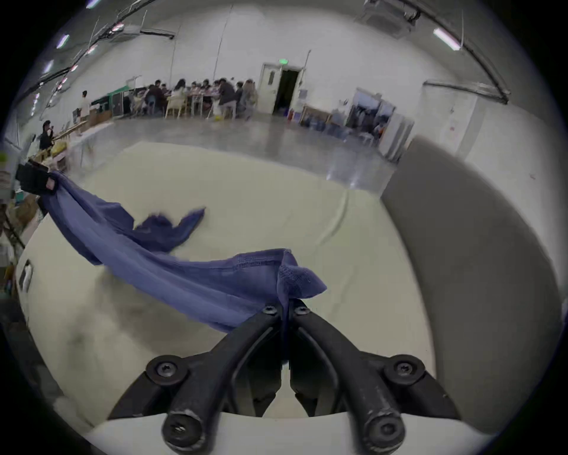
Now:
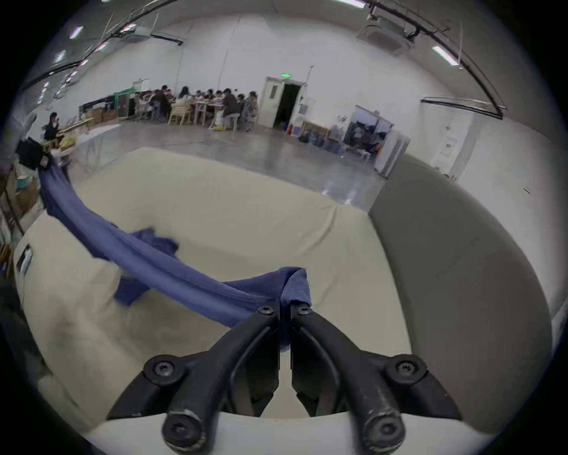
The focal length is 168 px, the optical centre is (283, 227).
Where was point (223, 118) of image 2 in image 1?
[221, 107]
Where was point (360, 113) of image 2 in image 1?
[361, 96]
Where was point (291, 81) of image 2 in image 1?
[289, 67]
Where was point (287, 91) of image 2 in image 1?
[285, 77]
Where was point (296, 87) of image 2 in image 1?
[294, 72]
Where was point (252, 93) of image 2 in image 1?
[249, 81]
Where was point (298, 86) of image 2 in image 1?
[296, 72]
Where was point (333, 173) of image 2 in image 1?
[337, 158]
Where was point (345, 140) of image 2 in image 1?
[347, 124]
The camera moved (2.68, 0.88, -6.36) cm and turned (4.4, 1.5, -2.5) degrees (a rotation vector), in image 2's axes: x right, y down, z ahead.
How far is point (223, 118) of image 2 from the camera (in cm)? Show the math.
Match in image 1: (221, 107)
Lens distortion: too large to triangulate
Depth by eye: about 369.3 cm
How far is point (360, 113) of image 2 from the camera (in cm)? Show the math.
Match in image 1: (361, 96)
Lens distortion: too large to triangulate
Depth by eye: about 491.1 cm
